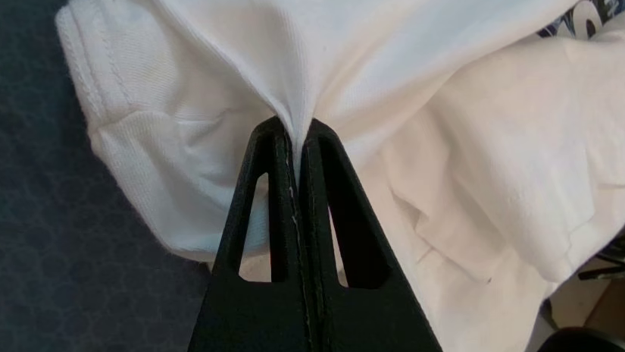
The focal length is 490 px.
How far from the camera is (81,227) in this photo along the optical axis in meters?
0.131

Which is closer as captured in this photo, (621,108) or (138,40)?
(138,40)

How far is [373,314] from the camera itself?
0.272 ft

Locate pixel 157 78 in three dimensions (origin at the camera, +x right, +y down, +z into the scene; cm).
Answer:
(-4.0, -2.5, 12.1)

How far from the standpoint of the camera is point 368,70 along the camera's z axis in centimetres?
14.3

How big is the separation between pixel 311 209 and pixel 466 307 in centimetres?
12.4

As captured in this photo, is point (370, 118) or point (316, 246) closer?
point (316, 246)

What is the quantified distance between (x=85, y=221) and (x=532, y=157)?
15.6cm

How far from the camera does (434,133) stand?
7.22 inches

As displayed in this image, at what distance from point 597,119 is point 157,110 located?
0.682 ft

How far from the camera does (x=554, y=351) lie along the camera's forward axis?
0.537 metres

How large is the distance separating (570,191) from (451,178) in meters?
0.045

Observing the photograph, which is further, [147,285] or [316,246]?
[147,285]

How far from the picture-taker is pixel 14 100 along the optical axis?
121 mm

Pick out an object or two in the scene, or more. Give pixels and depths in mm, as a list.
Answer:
- sleeve cuff [96, 67]: 115 mm

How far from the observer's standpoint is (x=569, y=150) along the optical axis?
20.2 cm

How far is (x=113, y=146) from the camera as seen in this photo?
119mm

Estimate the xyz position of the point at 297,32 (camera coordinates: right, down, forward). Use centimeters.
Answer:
(-0.4, -3.6, 12.1)
